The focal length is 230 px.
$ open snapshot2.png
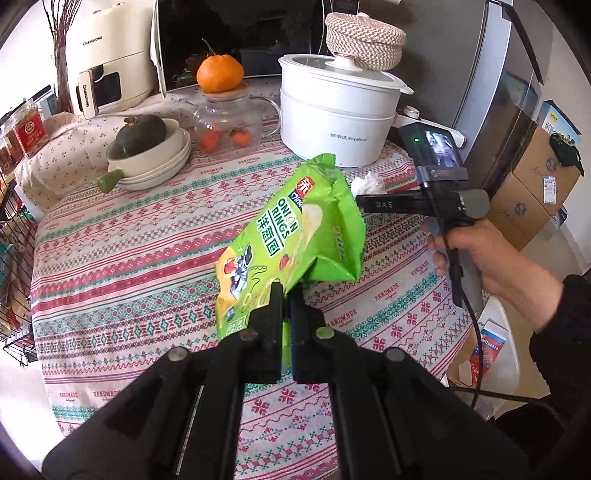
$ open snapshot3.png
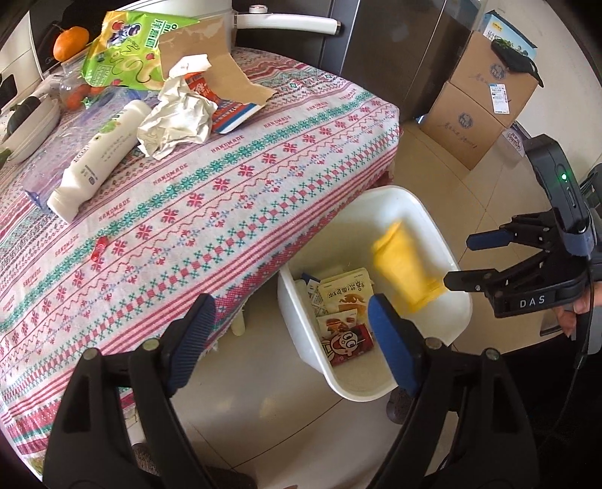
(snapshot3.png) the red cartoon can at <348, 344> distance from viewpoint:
34.0 cm
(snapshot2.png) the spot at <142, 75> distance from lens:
35.6 cm
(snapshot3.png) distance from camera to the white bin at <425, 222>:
28.6 cm
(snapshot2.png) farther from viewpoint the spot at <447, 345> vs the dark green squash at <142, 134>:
the dark green squash at <142, 134>
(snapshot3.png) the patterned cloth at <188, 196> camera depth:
19.7 cm
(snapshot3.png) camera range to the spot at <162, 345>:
6.8 cm
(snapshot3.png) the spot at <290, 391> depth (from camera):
38.1 cm
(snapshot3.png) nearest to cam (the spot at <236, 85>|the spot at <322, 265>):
the spot at <236, 85>
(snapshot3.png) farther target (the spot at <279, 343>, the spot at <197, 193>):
the spot at <279, 343>
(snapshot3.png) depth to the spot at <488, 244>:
18.0 cm
